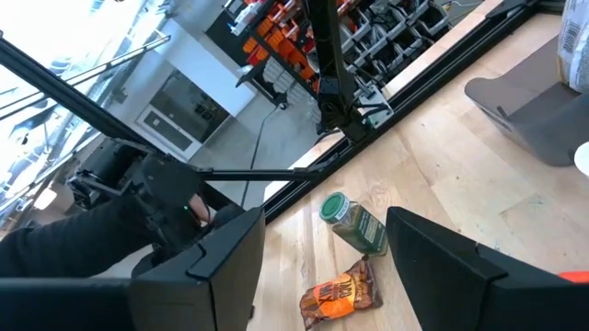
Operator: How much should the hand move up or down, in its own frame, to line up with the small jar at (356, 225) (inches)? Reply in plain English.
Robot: The gripper's vertical error to the small jar at (356, 225), expressed in its own frame, is 6.2 in down.
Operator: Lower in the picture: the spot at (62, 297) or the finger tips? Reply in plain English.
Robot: In the picture, the spot at (62, 297) appears lower than the finger tips.
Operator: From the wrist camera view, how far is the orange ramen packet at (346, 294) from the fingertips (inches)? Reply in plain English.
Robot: The Euclidean distance from the gripper fingertips to the orange ramen packet at (346, 294) is 13.4 in.
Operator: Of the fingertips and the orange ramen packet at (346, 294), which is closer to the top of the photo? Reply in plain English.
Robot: The fingertips are closer to the top edge than the orange ramen packet at (346, 294).
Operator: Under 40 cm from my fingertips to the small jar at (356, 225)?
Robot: Yes
